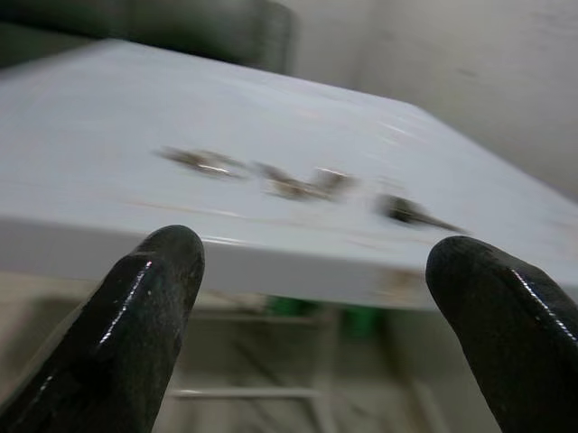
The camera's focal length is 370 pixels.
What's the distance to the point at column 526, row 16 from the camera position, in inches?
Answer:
34.7
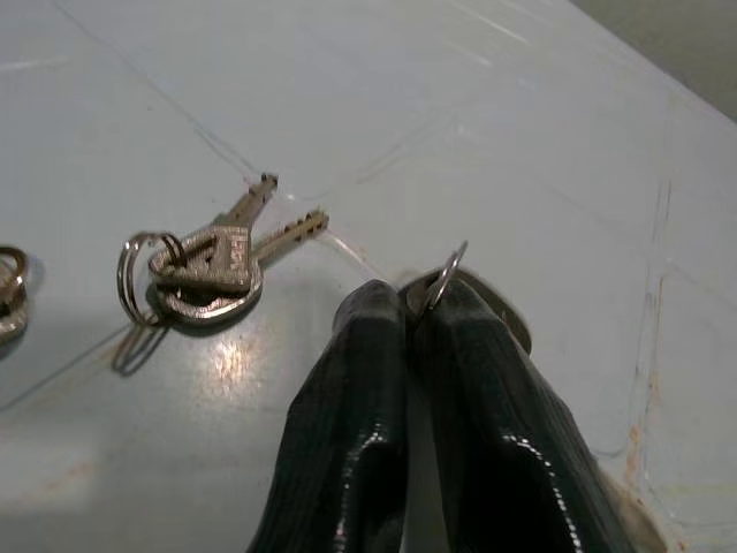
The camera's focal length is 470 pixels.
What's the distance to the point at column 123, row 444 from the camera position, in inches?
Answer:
3.6
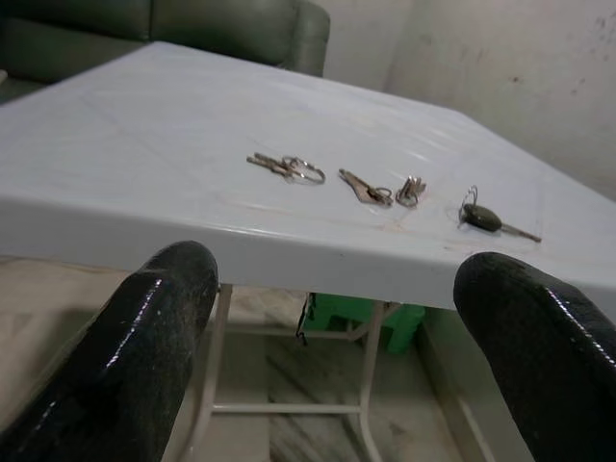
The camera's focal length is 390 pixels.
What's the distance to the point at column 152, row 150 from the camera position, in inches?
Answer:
12.8
